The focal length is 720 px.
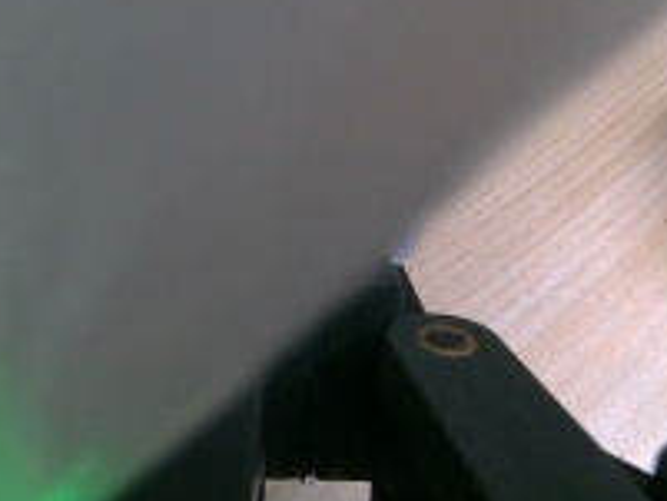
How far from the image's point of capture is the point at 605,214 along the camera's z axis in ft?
0.499

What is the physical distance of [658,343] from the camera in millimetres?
141

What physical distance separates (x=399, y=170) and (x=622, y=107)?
0.063 metres

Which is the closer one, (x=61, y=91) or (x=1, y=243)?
(x=1, y=243)

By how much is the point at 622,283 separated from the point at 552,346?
2.1 cm

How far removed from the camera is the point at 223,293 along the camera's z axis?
0.107 metres

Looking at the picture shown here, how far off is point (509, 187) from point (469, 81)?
24mm

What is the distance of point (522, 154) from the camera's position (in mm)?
151

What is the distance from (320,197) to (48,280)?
4.7 centimetres

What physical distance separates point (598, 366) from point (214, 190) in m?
0.075

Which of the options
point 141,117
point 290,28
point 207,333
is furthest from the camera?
point 290,28

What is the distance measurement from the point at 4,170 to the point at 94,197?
0.017 m

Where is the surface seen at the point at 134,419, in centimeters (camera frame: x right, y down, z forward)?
(-2.6, 2.2, 9.3)

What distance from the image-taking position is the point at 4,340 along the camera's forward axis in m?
0.100

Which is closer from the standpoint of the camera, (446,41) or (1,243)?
(1,243)

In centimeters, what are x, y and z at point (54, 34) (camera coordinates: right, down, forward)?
(-5.7, -4.4, 13.8)

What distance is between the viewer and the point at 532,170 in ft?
0.498

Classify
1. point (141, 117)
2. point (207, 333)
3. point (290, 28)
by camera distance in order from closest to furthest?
point (207, 333) < point (141, 117) < point (290, 28)

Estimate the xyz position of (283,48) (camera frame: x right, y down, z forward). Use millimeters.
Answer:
(-10, -42, 146)

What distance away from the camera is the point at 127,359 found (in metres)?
0.098

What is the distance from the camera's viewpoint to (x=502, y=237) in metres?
0.145

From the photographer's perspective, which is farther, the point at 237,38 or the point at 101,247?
the point at 237,38

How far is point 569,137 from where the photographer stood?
15.9 centimetres
